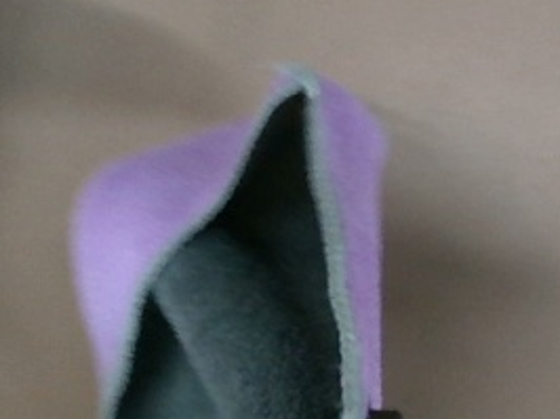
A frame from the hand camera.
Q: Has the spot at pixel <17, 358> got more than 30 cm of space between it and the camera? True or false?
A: true
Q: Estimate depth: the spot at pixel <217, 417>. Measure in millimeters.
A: 207 mm
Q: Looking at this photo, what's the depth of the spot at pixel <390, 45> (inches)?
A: 19.0 in
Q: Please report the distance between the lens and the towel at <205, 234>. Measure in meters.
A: 0.220 m
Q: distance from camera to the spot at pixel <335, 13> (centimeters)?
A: 47.5 cm
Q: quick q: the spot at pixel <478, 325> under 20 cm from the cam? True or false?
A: false
